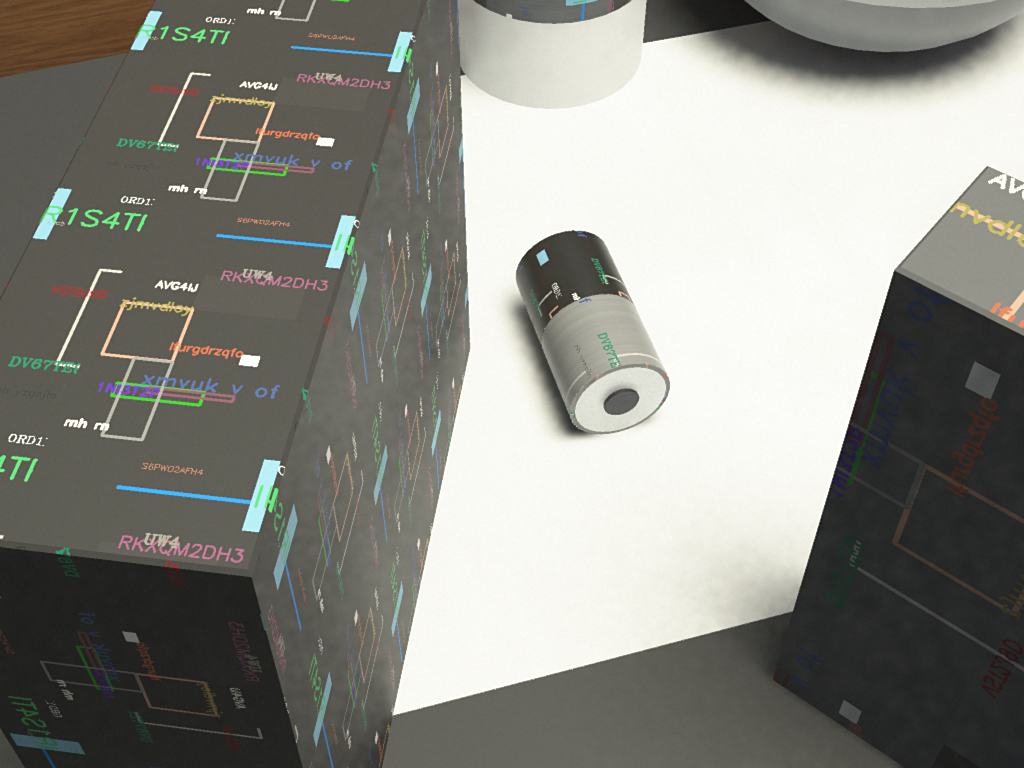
<question>If you measured from the camera, how much farther would point (371, 724) be than point (274, 186)? Answer in mm. No need to be exact. Digits only.</question>
<answer>70</answer>
<question>What's the camera's distance to the battery at (591, 333)? Answer in mm. No need to be exact. Digits only.</question>
<answer>427</answer>
<question>Work out how far point (891, 282) is from the battery at (591, 333). Answer in mm. No need to be exact. Digits only.</question>
<answer>169</answer>
<question>From where the camera stands, is point (17, 445) or point (71, 731) closer?</question>
<answer>point (17, 445)</answer>
<question>Point (938, 422) to point (17, 445), how far? Answer in mm. No need to be exact. Digits only.</question>
<answer>175</answer>
<question>Checking: how far is point (938, 422) from my camera right now? Answer in mm. No need to be exact. Digits only.</question>
<answer>280</answer>
<question>Give me the range from the camera to point (305, 506). Answer in mm. No need to be exact. Digits only.</question>
<answer>248</answer>
<question>Distance between point (274, 186) and point (371, 724) please
Answer in mm. No need to be exact. Digits only.</question>
<answer>143</answer>
